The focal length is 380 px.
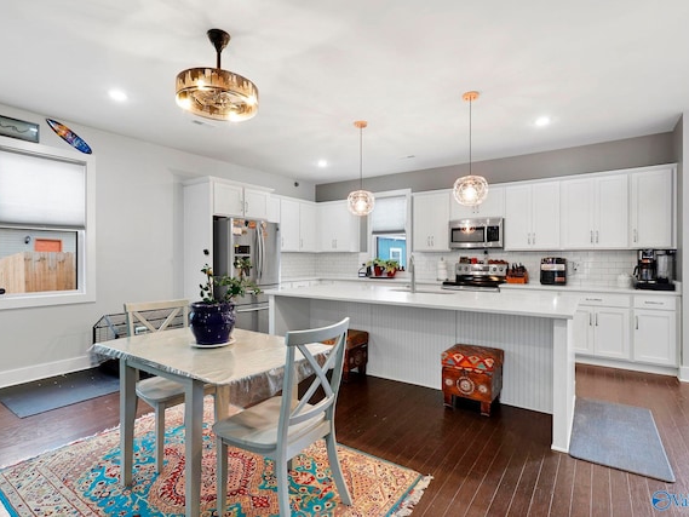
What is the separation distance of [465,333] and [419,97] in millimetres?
2118

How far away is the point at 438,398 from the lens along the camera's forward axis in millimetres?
3265

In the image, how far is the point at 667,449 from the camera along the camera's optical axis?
2.48m

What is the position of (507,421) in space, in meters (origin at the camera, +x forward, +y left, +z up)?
(2.84, -1.22, -1.23)

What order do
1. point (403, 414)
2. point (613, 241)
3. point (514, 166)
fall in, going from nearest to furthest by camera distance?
point (403, 414), point (613, 241), point (514, 166)

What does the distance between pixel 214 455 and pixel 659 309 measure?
4469mm

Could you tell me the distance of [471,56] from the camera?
2.66 m

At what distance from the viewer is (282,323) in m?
3.93

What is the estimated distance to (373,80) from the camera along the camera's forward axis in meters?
3.03

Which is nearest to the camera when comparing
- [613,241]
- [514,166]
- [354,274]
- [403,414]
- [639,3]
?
[639,3]

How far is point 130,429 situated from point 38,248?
291cm

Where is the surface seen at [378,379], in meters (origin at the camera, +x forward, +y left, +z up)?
(3.75, -0.34, -1.21)

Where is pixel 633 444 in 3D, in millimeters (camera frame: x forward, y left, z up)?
(2517, -1912, -1233)

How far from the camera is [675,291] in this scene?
3.96 meters

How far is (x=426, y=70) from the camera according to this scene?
9.42 feet

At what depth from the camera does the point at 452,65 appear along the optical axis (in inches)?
110

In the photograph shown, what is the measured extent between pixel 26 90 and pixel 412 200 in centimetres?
476

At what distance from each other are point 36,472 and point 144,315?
251 centimetres

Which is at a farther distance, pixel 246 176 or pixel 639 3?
pixel 246 176

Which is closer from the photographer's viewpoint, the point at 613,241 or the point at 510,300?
the point at 510,300

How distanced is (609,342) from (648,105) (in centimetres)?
246

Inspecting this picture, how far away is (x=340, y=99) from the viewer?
11.1 ft

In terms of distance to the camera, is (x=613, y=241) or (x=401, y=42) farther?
(x=613, y=241)
